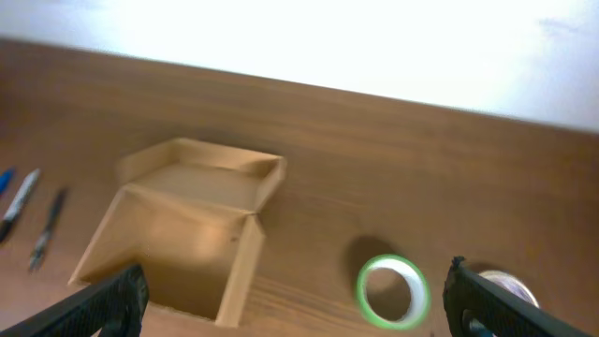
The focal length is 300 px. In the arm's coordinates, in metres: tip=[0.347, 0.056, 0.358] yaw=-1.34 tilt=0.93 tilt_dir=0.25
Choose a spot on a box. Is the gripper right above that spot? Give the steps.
Box: pixel (180, 227)
Going straight down, the gripper lands at: (304, 321)
Error right in the image ≈ -0.201 m
Error up in the image ≈ 0.133 m
Image right, in the arm's axes = (cos(yaw), sin(yaw)) = (cos(-1.34), sin(-1.34)) = (0.229, -0.973)
Image up, in the arm's axes = (-sin(yaw), cos(yaw)) = (0.973, 0.229)
Move = error right × image right + error up × image up = -0.201 × (0.229, -0.973) + 0.133 × (0.973, 0.229) = (0.083, 0.226) m
Target = tip + move = (0.347, 0.056) + (0.083, 0.226) = (0.430, 0.282) m
Distance to move = √(0.083² + 0.226²) = 0.241 m
Lined up (within 0.02 m)? 0.241 ≥ 0.02, so no
